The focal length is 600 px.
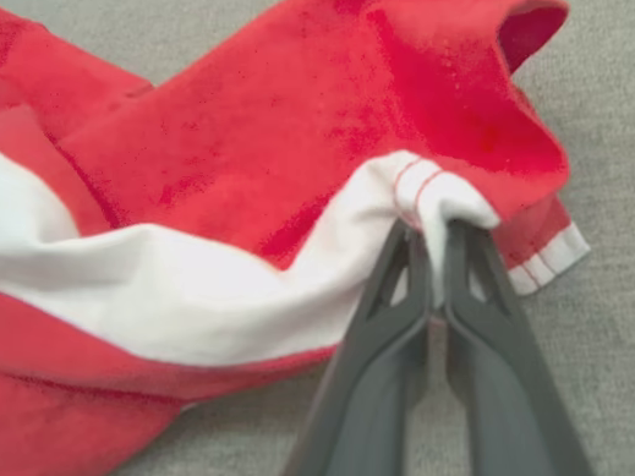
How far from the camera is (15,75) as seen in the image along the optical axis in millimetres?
200

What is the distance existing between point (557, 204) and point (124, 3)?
0.256 m

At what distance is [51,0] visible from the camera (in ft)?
1.144

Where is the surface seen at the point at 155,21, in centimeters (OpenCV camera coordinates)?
(-7.4, -10.0, 28.3)

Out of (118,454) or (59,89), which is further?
(59,89)

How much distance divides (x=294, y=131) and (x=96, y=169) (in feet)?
0.178

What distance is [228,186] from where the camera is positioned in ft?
0.525

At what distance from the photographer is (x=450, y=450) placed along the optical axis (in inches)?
5.31

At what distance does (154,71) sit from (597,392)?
208 mm

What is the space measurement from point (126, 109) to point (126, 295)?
5.7cm

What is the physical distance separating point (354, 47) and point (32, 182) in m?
0.084

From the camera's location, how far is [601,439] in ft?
0.409

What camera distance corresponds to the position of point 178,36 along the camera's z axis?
10.49 inches

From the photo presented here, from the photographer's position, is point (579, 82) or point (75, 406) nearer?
point (75, 406)

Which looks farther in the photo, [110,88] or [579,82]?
[110,88]

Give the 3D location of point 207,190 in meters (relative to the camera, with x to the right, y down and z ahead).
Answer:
(-0.028, -0.013, 0.163)

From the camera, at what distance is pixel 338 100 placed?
0.489ft

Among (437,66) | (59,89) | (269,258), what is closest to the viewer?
(437,66)

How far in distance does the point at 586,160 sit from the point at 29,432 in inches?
6.07

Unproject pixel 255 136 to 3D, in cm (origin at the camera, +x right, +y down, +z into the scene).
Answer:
(-1.6, -2.6, 15.8)

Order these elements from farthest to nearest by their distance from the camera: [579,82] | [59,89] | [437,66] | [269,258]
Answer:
1. [59,89]
2. [579,82]
3. [269,258]
4. [437,66]

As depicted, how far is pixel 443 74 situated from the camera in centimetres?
12.7

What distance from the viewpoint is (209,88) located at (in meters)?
0.160
